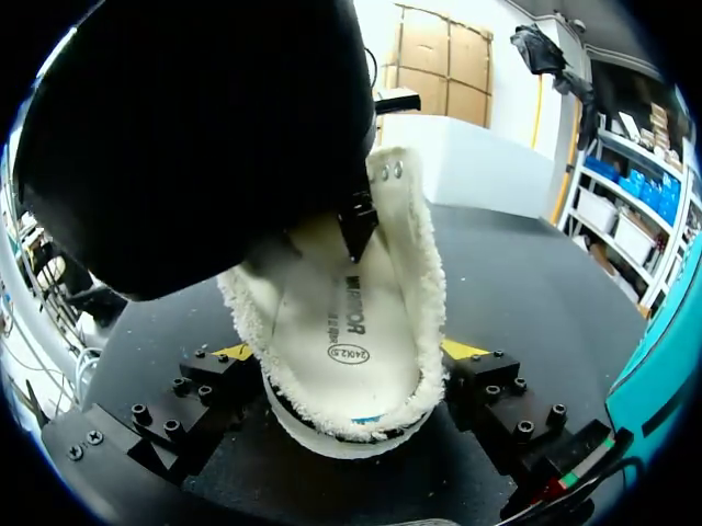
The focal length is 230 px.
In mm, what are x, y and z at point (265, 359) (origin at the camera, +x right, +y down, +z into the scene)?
(-29, 34, 70)

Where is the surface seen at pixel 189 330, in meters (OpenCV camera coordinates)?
(-0.105, 0.046, 0.119)

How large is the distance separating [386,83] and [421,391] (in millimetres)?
1519

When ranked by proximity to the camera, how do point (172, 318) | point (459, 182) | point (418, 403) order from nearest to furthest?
point (418, 403) → point (172, 318) → point (459, 182)

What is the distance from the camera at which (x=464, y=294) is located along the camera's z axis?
0.171 metres

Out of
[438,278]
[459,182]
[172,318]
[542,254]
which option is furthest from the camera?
[459,182]

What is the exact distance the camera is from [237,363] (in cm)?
7.6

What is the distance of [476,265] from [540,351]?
110 mm

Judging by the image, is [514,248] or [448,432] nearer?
[448,432]

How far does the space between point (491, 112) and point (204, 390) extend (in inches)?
75.80

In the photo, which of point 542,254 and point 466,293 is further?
point 542,254

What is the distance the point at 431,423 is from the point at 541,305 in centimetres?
16.1

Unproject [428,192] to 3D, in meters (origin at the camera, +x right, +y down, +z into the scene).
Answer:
(0.128, -0.113, 0.361)

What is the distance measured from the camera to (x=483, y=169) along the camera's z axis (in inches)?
12.61

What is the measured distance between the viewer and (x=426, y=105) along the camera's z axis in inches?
45.69

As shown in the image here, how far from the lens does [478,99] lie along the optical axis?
1.145 metres

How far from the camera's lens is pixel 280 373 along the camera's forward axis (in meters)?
0.068

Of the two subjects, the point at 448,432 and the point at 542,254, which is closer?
the point at 448,432

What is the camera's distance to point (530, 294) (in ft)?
0.572

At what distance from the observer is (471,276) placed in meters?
0.193

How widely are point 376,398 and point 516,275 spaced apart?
0.693 feet

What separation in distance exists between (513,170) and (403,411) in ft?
1.427

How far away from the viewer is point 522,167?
0.318 meters
